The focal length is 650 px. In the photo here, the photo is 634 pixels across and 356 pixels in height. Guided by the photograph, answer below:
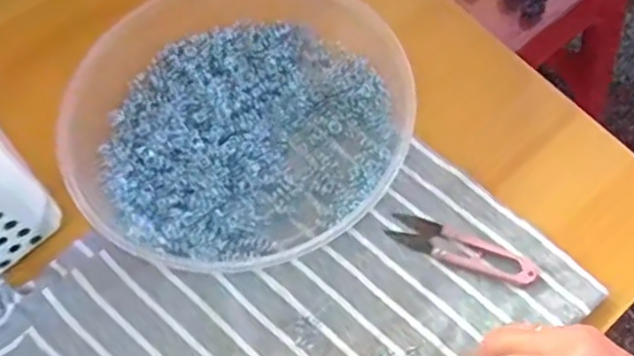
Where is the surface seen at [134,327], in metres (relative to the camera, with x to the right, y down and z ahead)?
(-0.111, 0.095, 0.437)

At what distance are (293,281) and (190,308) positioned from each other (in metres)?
0.066

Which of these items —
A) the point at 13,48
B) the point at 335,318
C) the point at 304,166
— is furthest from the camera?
the point at 13,48

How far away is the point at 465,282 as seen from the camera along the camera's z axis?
414mm

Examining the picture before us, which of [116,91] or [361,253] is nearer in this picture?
[361,253]

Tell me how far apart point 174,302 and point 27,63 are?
24.1 centimetres

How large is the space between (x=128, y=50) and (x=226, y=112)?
87 mm

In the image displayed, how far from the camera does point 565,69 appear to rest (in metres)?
1.006

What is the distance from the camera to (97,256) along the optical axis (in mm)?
457

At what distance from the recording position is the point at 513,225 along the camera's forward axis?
422 millimetres

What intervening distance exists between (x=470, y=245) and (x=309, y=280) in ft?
0.356

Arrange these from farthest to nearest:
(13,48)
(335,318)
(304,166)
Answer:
(13,48)
(304,166)
(335,318)

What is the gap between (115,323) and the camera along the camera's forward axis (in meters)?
0.440

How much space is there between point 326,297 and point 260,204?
77mm

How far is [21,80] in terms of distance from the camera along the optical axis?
1.813 feet

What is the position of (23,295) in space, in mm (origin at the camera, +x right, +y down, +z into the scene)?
(-178, 75, 449)

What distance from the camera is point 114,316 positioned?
44.2cm

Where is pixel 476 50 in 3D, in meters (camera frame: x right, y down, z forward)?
(0.128, -0.101, 0.507)

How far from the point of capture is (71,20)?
576mm

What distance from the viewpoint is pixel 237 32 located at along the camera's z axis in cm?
51.7

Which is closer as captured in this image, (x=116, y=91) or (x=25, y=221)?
(x=25, y=221)

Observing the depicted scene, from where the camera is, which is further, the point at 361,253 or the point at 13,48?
the point at 13,48

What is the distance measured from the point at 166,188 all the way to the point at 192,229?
0.036 meters
